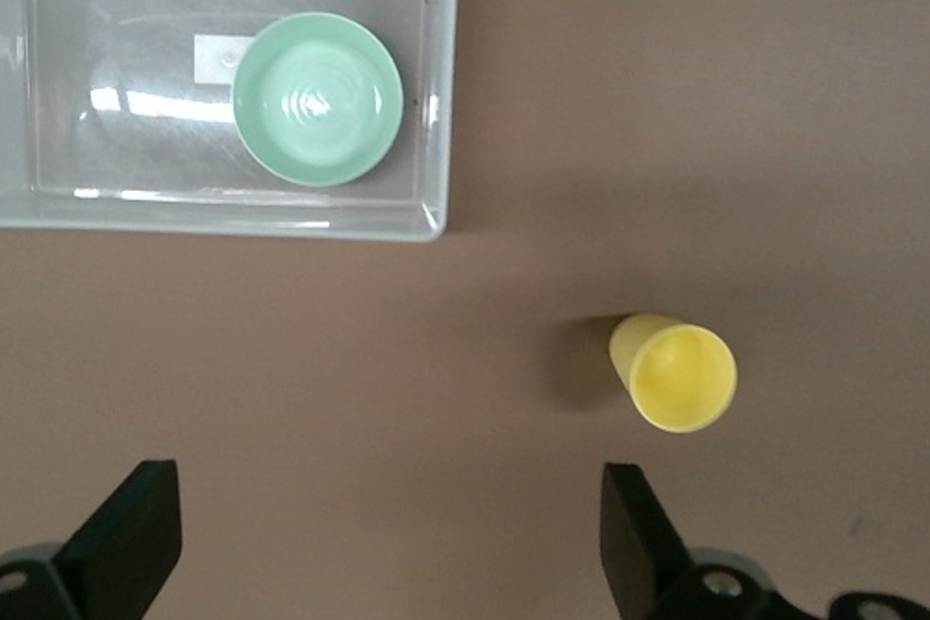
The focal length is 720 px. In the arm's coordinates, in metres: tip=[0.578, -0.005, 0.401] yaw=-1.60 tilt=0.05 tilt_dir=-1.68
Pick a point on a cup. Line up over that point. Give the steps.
Cup: at (678, 374)
Where the gripper would land: (399, 268)
Gap right in the picture ≈ 0.210 m
Gap up in the picture ≈ -0.082 m
Picture right, in the arm's axes = (cos(yaw), sin(yaw)) = (cos(-1.60), sin(-1.60)) = (-0.029, -1.000)
Picture up, in the arm's axes = (-sin(yaw), cos(yaw)) = (1.000, -0.029)
Move = gap right × picture right + gap up × picture up = 0.210 × (-0.029, -1.000) + (-0.082) × (1.000, -0.029) = (-0.088, -0.208) m
Goal = tip + move = (0.578, -0.005) + (-0.088, -0.208) = (0.490, -0.213) m
Distance to move = √((-0.088)² + (-0.208)²) = 0.226 m
Already lined up (within 0.02 m)? 0.226 ≥ 0.02, so no
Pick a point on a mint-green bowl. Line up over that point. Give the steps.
Mint-green bowl: at (315, 89)
Where the gripper would land: (399, 268)
Gap right in the picture ≈ -0.060 m
Gap up in the picture ≈ 0.138 m
Picture right, in the arm's axes = (cos(yaw), sin(yaw)) = (cos(-1.60), sin(-1.60)) = (-0.029, -1.000)
Picture up, in the arm's axes = (-sin(yaw), cos(yaw)) = (1.000, -0.029)
Move = gap right × picture right + gap up × picture up = -0.060 × (-0.029, -1.000) + 0.138 × (1.000, -0.029) = (0.140, 0.056) m
Goal = tip + move = (0.578, -0.005) + (0.140, 0.056) = (0.718, 0.051) m
Distance to move = √(0.140² + 0.056²) = 0.151 m
Already lined up (within 0.02 m)? 0.151 ≥ 0.02, so no
